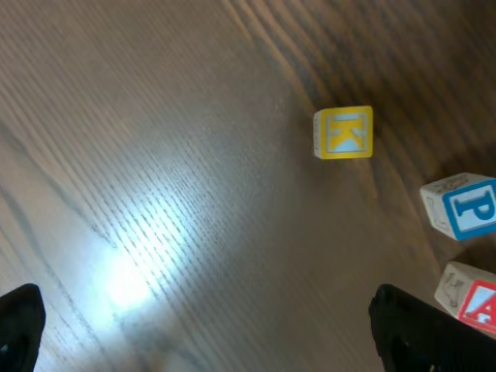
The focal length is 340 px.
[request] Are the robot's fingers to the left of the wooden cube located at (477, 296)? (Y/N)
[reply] Y
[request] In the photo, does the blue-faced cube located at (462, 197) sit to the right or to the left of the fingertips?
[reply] right
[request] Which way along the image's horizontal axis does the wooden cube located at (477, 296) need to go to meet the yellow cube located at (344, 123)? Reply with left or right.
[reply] left
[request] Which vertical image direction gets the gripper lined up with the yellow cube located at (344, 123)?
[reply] up
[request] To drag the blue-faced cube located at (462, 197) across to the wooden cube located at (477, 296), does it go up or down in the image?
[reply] down
